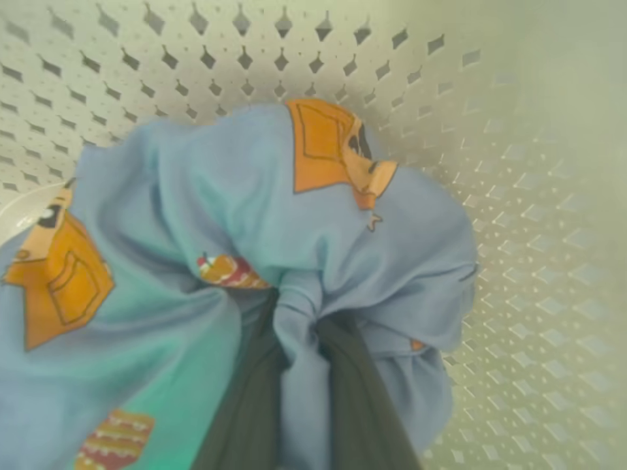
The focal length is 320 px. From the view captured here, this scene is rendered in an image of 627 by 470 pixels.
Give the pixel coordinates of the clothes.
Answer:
(178, 261)

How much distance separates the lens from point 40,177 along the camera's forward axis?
0.410 ft

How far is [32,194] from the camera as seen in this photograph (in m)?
0.130

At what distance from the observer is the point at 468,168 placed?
0.400ft

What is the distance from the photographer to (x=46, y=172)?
124 millimetres

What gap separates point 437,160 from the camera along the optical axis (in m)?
0.126
